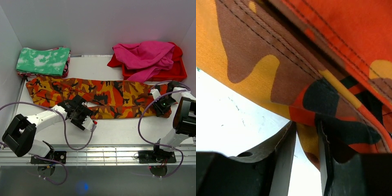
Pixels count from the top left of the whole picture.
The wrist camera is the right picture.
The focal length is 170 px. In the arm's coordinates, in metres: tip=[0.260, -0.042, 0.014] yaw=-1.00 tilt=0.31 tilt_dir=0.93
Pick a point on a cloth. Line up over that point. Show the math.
Cloth: pixel (348, 51)
Where the gripper would land: (306, 124)
Gap right in the picture ≈ 0.029 m
Gap up in the picture ≈ 0.065 m
Picture right, in the arm's axes = (cos(yaw), sin(yaw)) = (cos(-1.00), sin(-1.00)) = (0.540, -0.841)
Picture up, in the arm's axes = (-sin(yaw), cos(yaw)) = (0.841, 0.540)
Move = gap right × picture right + gap up × picture up = 0.029 × (0.540, -0.841) + 0.065 × (0.841, 0.540) = (0.070, 0.011) m
Goal = tip + move = (0.260, -0.042) + (0.070, 0.011) = (0.330, -0.031) m
Length of the move = √(0.070² + 0.011²) = 0.071 m
Lined up before moving (within 0.02 m)? 0.071 ≥ 0.02, so no
